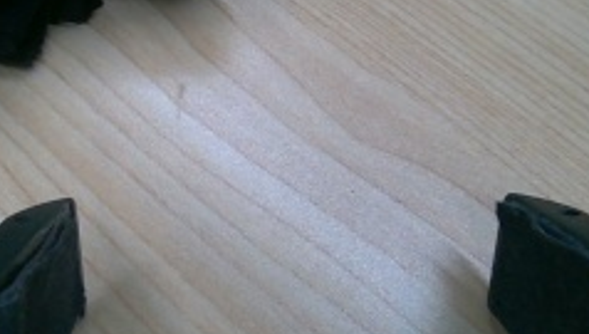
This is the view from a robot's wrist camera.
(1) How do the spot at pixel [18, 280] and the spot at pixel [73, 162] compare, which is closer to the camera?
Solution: spot at pixel [18, 280]
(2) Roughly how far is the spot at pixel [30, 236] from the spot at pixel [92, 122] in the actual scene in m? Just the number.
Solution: 0.056
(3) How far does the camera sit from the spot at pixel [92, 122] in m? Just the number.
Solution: 0.120
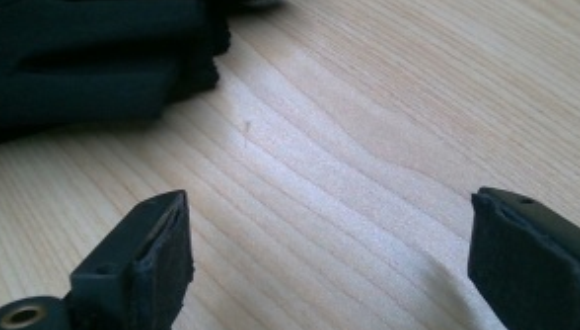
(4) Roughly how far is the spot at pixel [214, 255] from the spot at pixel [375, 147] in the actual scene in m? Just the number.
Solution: 0.061
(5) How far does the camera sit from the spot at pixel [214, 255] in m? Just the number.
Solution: 0.121
